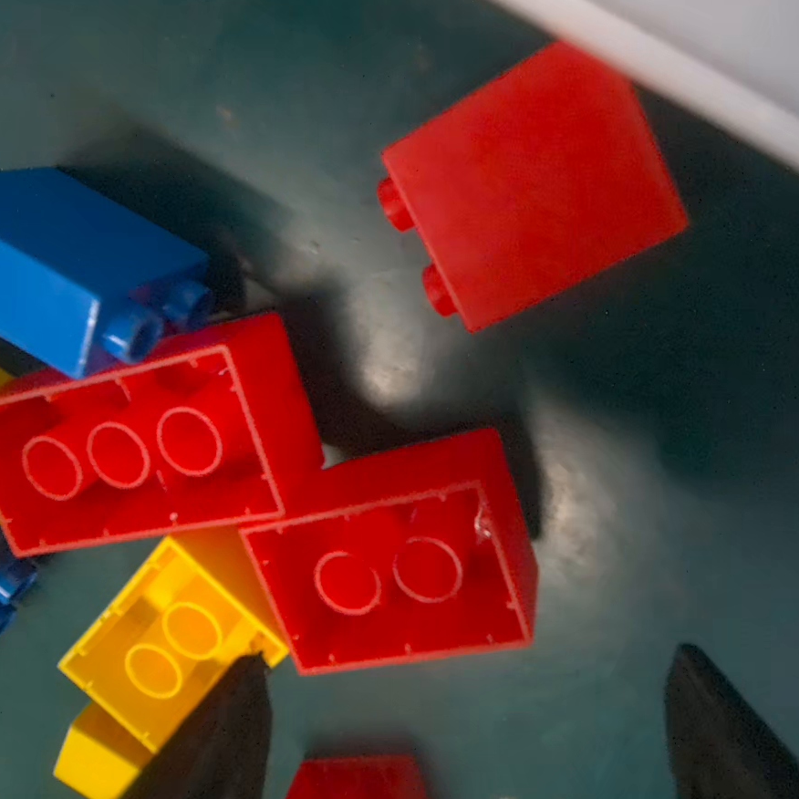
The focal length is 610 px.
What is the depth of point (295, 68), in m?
0.112
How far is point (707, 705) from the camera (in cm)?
8.0
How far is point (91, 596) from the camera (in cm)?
16.0
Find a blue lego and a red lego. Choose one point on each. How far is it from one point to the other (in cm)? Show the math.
Blue lego: at (39, 257), depth ≈ 10.1 cm
Red lego: at (532, 185), depth ≈ 9.6 cm
Gap across the image ≈ 8.1 cm
Depth gap = 10.1 - 9.6 = 0.5 cm
Total distance = √(gap across the image² + depth gap²) = √(8.1² + 0.5²) = 8.1 cm
